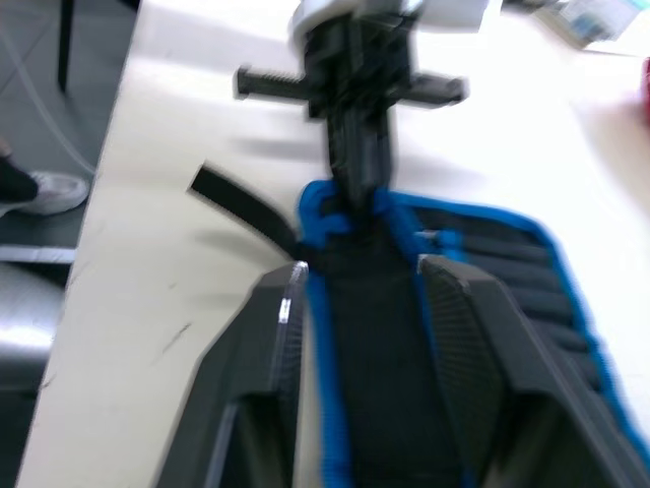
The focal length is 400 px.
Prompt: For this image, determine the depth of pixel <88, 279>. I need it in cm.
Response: 15.9

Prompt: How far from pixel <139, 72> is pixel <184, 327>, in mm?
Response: 171

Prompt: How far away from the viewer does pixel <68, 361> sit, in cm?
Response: 13.7

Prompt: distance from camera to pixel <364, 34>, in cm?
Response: 17.5

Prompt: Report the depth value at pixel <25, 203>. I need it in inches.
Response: 37.7

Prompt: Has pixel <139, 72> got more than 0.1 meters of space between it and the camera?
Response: yep

